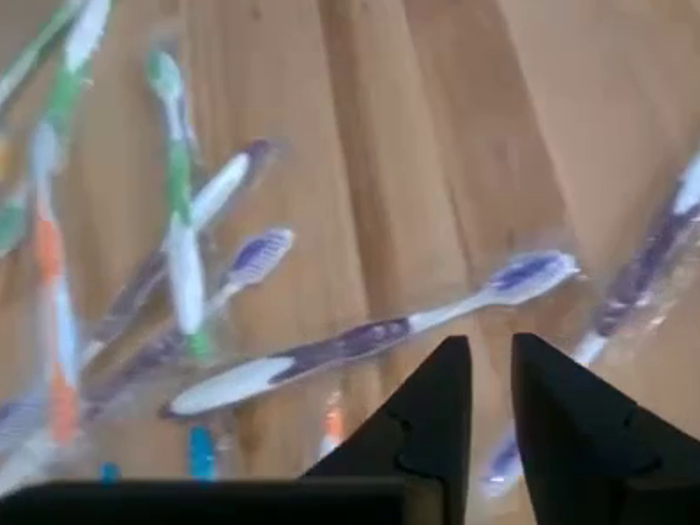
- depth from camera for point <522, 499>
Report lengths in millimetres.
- Roughly 185 mm from the viewpoint.
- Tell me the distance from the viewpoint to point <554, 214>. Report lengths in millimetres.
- Depth: 208 mm.
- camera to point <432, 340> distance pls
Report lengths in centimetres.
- The camera is 21.6 cm from point <432, 340>.
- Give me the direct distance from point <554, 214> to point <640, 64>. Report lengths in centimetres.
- Approximately 7.0 cm.
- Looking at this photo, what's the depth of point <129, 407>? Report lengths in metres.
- Close to 0.268 m.
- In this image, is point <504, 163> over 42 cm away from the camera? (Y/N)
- N
